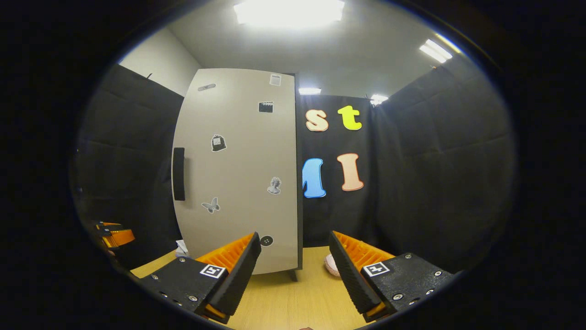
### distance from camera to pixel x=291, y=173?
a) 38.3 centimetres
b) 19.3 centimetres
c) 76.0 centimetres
a) 38.3 centimetres

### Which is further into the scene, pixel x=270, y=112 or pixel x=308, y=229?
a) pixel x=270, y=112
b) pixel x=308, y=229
b) pixel x=308, y=229

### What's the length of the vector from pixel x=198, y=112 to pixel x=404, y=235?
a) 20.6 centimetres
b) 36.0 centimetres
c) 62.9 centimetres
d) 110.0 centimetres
d) 110.0 centimetres

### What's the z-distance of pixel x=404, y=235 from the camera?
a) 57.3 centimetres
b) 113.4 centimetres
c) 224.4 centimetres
a) 57.3 centimetres

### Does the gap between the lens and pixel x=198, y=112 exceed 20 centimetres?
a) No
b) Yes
b) Yes

